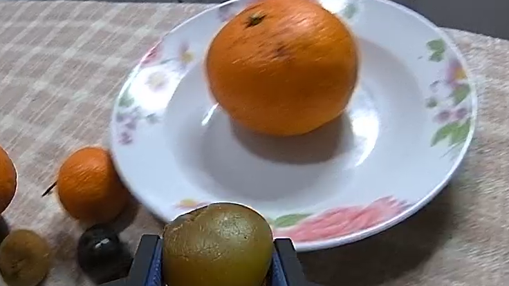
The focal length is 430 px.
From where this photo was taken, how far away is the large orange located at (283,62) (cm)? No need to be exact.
17 centimetres
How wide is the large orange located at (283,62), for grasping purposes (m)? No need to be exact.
0.07 metres
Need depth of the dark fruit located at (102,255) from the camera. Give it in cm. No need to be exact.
18 centimetres
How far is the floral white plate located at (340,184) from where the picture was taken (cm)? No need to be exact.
18 centimetres
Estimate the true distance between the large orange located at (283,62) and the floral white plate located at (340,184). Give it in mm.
60 millimetres
